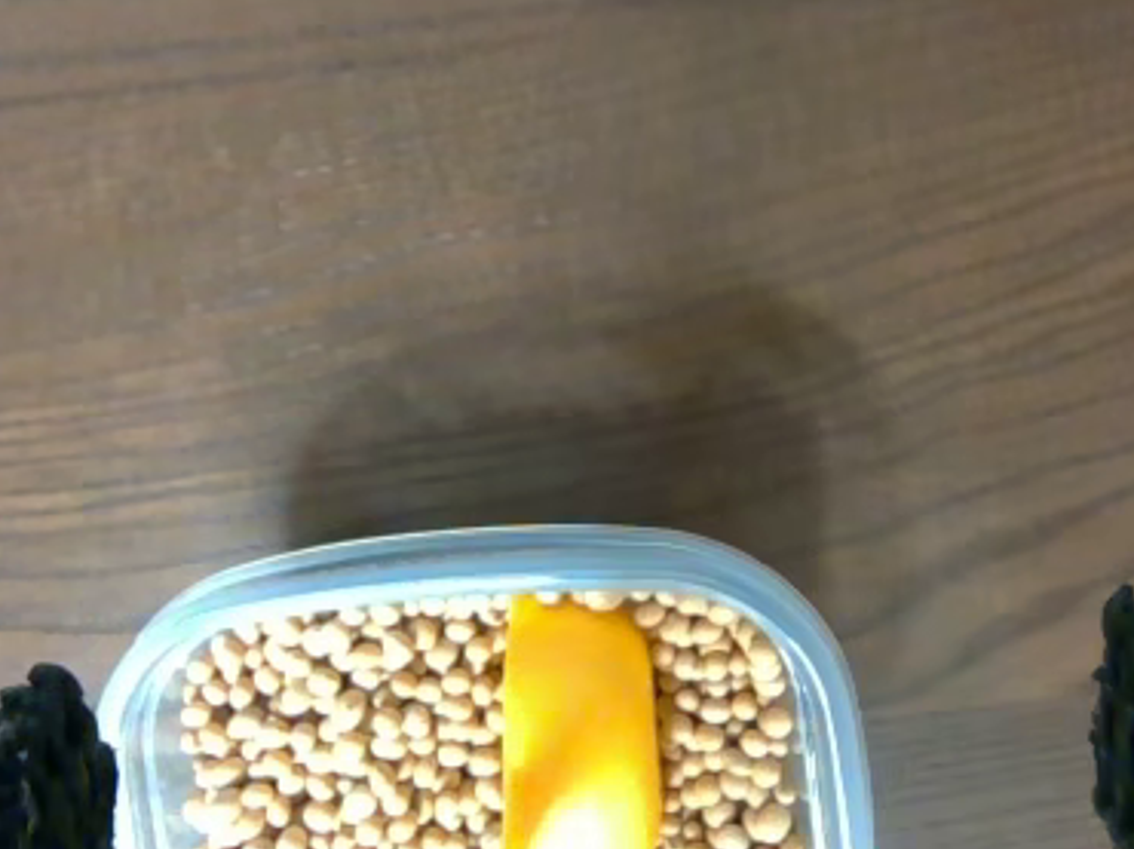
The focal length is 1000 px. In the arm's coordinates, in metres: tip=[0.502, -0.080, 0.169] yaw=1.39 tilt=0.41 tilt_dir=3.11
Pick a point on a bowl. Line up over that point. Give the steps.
Bowl: pixel (528, 559)
Going straight down, the gripper lands at: (601, 530)
Gap right in the picture ≈ -0.014 m
Gap up in the picture ≈ -0.006 m
Picture right, in the arm's axes = (cos(yaw), sin(yaw)) = (cos(1.39), sin(1.39)) = (0.180, 0.984)
Picture up, in the arm's axes = (-sin(yaw), cos(yaw)) = (-0.984, 0.180)
Move = gap right × picture right + gap up × picture up = -0.014 × (0.180, 0.984) + (-0.006) × (-0.984, 0.180) = (0.003, -0.015) m
New position = tip + move = (0.502, -0.080) + (0.003, -0.015) = (0.505, -0.095) m
Length of the move = √(0.003² + (-0.015)²) = 0.015 m
Lined up to begin with (within 0.02 m)? 0.015 < 0.02, so yes
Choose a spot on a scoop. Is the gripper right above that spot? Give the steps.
Scoop: pixel (583, 758)
Going straight down, the gripper lands at: (601, 530)
Gap right in the picture ≈ -0.003 m
Gap up in the picture ≈ -0.046 m
Picture right, in the arm's axes = (cos(yaw), sin(yaw)) = (cos(1.39), sin(1.39)) = (0.180, 0.984)
Picture up, in the arm's axes = (-sin(yaw), cos(yaw)) = (-0.984, 0.180)
Move = gap right × picture right + gap up × picture up = -0.003 × (0.180, 0.984) + (-0.046) × (-0.984, 0.180) = (0.045, -0.011) m
New position = tip + move = (0.502, -0.080) + (0.045, -0.011) = (0.547, -0.091) m
Length of the move = √(0.045² + (-0.011)²) = 0.046 m
Lined up (within 0.02 m)? 0.046 ≥ 0.02, so no
